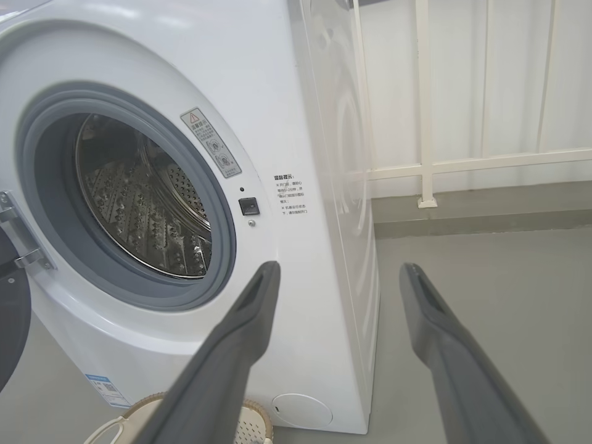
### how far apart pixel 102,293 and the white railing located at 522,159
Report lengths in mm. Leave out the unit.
1115

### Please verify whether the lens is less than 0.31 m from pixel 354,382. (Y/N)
N.

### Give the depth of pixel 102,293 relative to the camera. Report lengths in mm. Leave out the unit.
511

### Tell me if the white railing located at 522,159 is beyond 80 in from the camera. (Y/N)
N.

